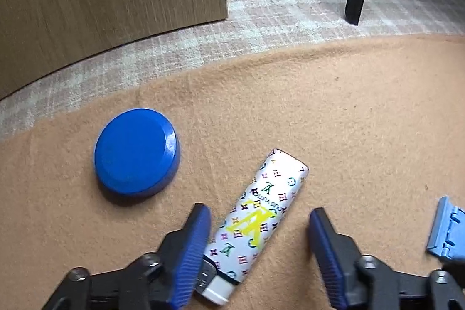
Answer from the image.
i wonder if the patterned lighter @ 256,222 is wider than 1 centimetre yep
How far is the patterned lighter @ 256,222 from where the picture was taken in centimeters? approximately 11.3 centimetres
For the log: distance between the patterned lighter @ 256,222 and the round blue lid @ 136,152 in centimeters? approximately 7.0 centimetres
